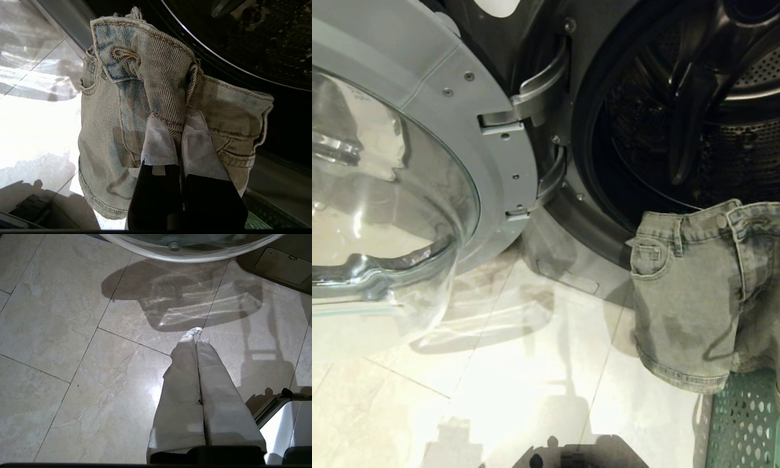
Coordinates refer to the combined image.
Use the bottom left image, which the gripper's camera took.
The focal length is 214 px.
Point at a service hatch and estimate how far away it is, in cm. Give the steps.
Location: (286, 265)
Edge pixels: (259, 257), (308, 276)
Apparent size = √((308 − 259)² + (276 − 257)²) = 53 px
Physical size ≈ 16.2 cm
Depth = focal length × physical size / apparent size = 214 × 16.2 / 53 = 65.4 cm
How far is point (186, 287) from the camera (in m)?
0.752
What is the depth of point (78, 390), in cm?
69.0
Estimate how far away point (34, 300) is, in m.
0.741
